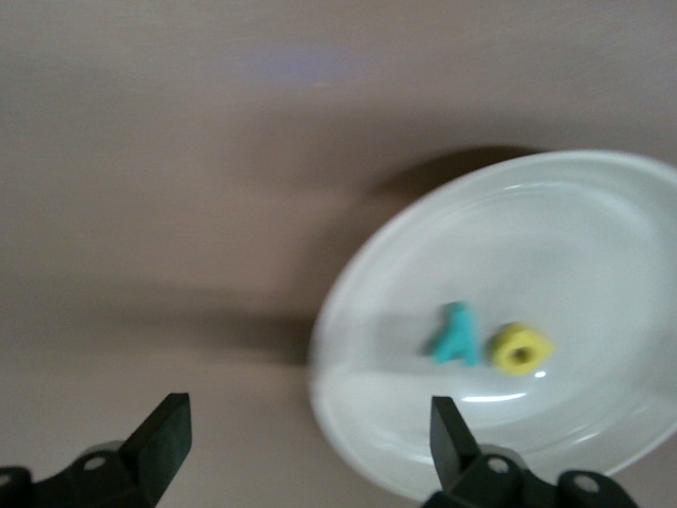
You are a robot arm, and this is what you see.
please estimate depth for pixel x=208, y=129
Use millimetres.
165 millimetres

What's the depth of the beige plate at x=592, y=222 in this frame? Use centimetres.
18.0 centimetres

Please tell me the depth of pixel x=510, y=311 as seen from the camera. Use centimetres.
20.1 centimetres

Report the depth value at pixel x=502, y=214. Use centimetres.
17.7 centimetres

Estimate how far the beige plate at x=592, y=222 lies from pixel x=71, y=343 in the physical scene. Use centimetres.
25.5 centimetres

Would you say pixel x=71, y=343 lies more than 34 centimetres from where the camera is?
no

